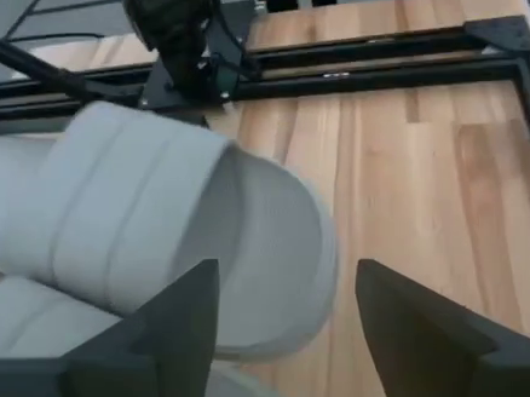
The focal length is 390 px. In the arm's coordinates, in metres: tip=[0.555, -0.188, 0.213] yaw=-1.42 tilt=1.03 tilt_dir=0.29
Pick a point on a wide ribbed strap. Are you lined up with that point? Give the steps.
Wide ribbed strap: pixel (98, 219)
Where the gripper would land if lowered straight down: (310, 330)
Error right in the picture ≈ -0.075 m
Error up in the picture ≈ 0.037 m
Picture right, in the arm's axes = (cos(yaw), sin(yaw)) = (cos(-1.42), sin(-1.42)) = (0.150, -0.989)
Picture up, in the arm's axes = (-sin(yaw), cos(yaw)) = (0.989, 0.150)
Move = error right × picture right + error up × picture up = -0.075 × (0.150, -0.989) + 0.037 × (0.989, 0.150) = (0.025, 0.080) m
New position = tip + move = (0.555, -0.188) + (0.025, 0.080) = (0.580, -0.108) m
Length of the move = √(0.025² + 0.080²) = 0.084 m
Lined up (within 0.02 m)? 0.084 ≥ 0.02, so no
